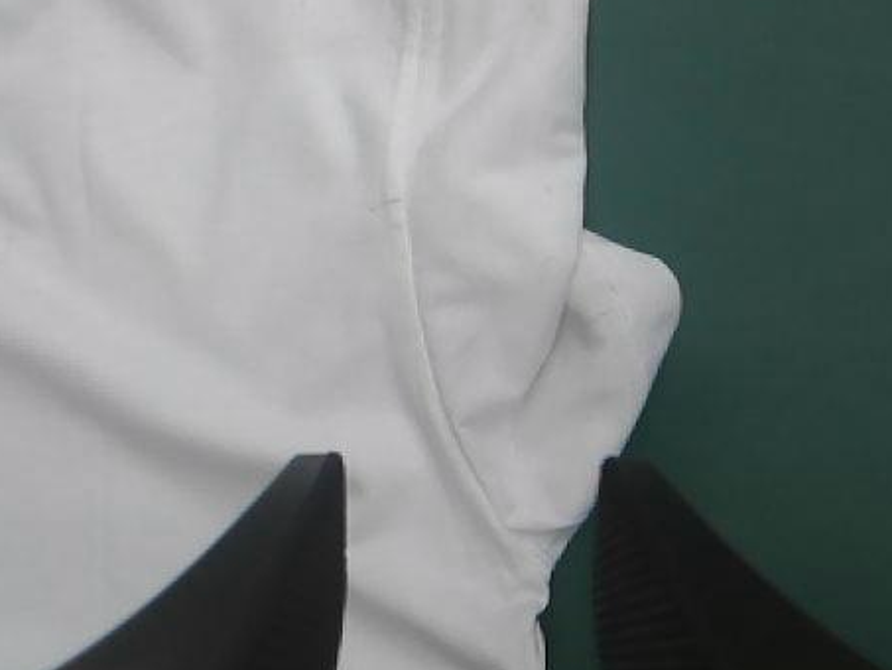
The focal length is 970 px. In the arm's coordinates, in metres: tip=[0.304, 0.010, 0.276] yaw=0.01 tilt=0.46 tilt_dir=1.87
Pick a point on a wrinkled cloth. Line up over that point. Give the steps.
Wrinkled cloth: pixel (209, 123)
Spot straight below the gripper: (544, 416)
Offset right in the image: about -0.115 m
Offset up in the image: about 0.097 m
Image right, in the arm's axes = (cos(yaw), sin(yaw)) = (cos(0.01), sin(0.01)) = (1.000, 0.010)
Image up, in the arm's axes = (-sin(yaw), cos(yaw)) = (-0.010, 1.000)
Move = offset right * image right + offset up * image up = -0.115 * (1.000, 0.010) + 0.097 * (-0.010, 1.000) = (-0.116, 0.096) m
New position = tip + move = (0.304, 0.010) + (-0.116, 0.096) = (0.188, 0.106) m
Length of the move = sqrt((-0.116)^2 + 0.096^2) = 0.151 m
Already lined up (within 0.02 m)? 0.151 >= 0.02, so no
